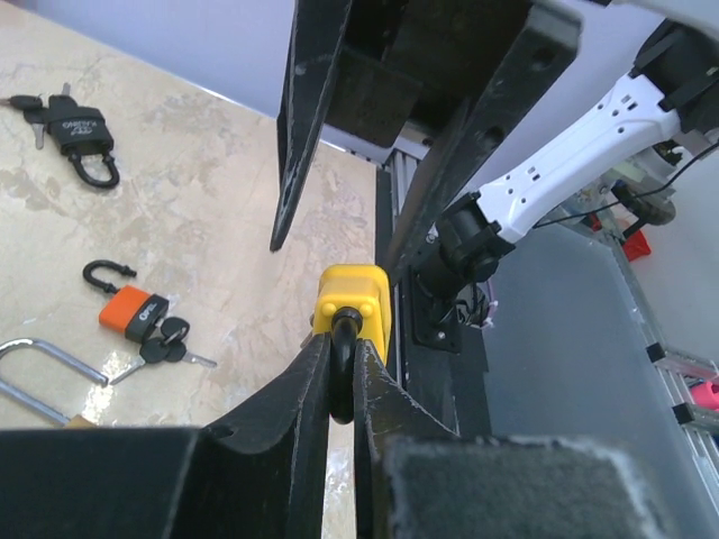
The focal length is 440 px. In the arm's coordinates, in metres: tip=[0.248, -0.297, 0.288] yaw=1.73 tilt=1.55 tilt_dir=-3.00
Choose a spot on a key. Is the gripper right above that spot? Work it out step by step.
Key: pixel (178, 350)
Going straight down, the gripper lands at: (342, 345)
Error right in the picture ≈ -0.055 m
Error up in the picture ≈ 0.127 m
Picture right, in the arm's axes = (cos(yaw), sin(yaw)) = (cos(1.73), sin(1.73)) = (-0.159, 0.987)
Picture up, in the arm's axes = (-sin(yaw), cos(yaw)) = (-0.987, -0.159)
Move = error right × picture right + error up × picture up = -0.055 × (-0.159, 0.987) + 0.127 × (-0.987, -0.159) = (-0.117, -0.074) m
Goal = tip + move = (0.248, -0.297) + (-0.117, -0.074) = (0.131, -0.371) m
Distance to move = √((-0.117)² + (-0.074)²) = 0.138 m
Lined up (within 0.02 m)? 0.138 ≥ 0.02, so no
